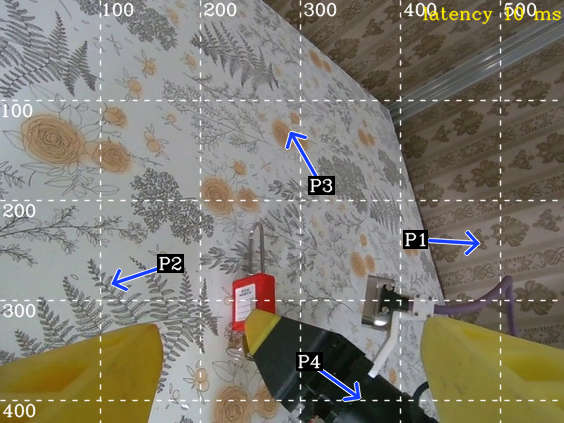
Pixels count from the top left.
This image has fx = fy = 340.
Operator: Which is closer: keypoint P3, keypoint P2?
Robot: Keypoint P2.
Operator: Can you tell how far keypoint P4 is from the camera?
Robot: 0.245 metres.
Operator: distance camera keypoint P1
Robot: 0.773 metres.
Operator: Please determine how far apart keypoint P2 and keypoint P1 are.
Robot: 0.770 metres.
